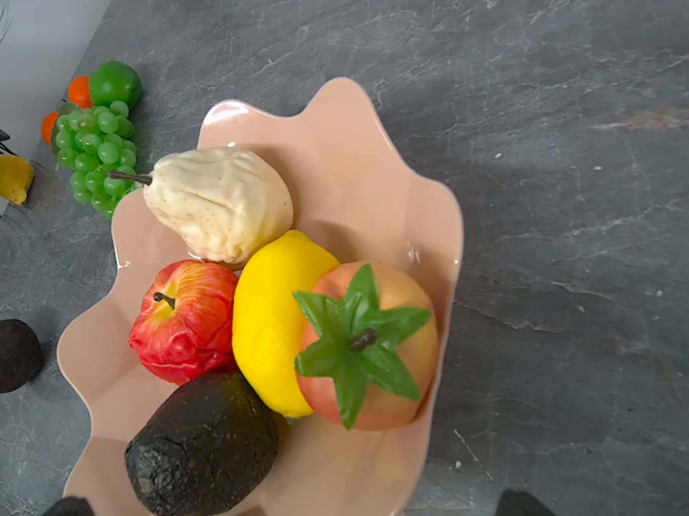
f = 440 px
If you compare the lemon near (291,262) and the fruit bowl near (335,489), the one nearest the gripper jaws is the fruit bowl.
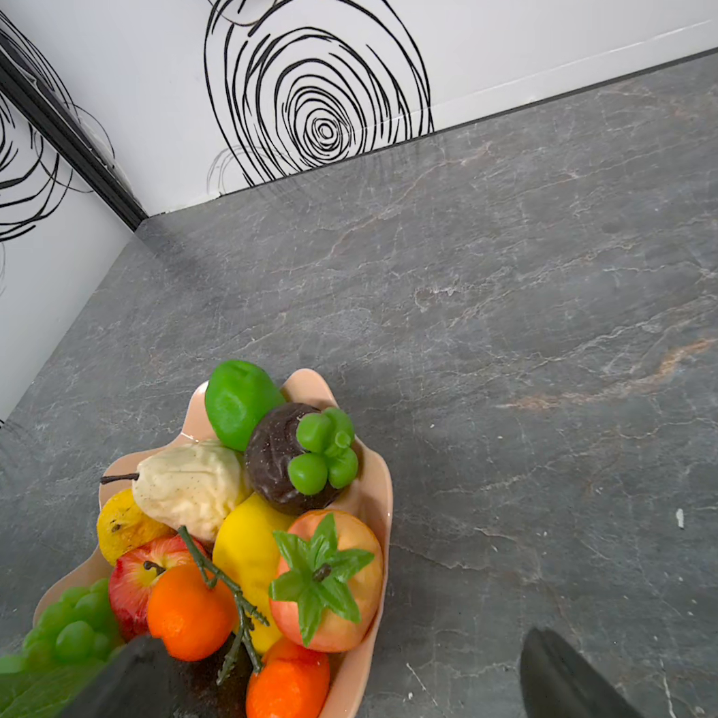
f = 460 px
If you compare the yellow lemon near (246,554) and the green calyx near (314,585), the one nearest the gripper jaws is the green calyx.
